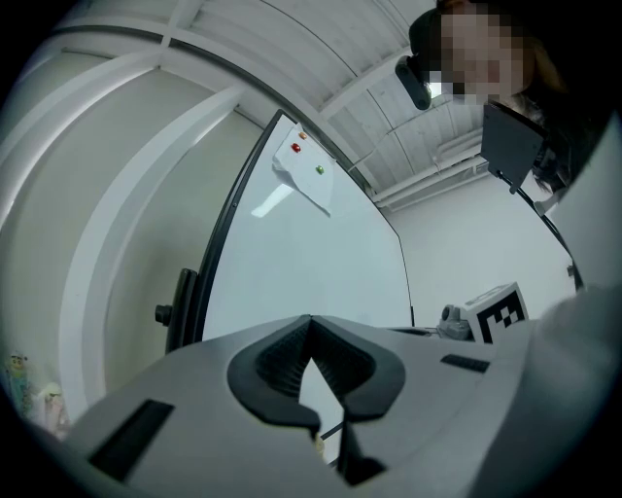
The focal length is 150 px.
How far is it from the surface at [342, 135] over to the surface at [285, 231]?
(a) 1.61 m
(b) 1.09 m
a
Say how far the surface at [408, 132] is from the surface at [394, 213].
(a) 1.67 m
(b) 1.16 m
b
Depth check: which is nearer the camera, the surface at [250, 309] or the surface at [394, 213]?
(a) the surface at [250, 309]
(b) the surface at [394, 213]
a
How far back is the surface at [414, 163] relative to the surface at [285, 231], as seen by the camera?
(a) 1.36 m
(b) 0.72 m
a
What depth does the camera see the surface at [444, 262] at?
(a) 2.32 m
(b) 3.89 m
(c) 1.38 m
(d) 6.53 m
c
